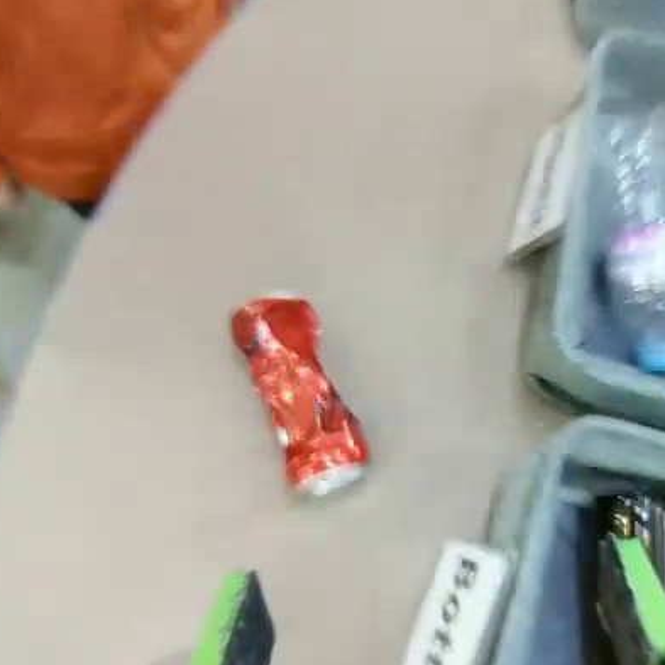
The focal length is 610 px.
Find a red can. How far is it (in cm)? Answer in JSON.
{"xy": [278, 327], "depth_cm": 36.4}
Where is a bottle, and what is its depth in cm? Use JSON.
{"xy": [650, 256], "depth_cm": 37.4}
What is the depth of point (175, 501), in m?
0.375
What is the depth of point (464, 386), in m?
0.406
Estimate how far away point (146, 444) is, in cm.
38.3
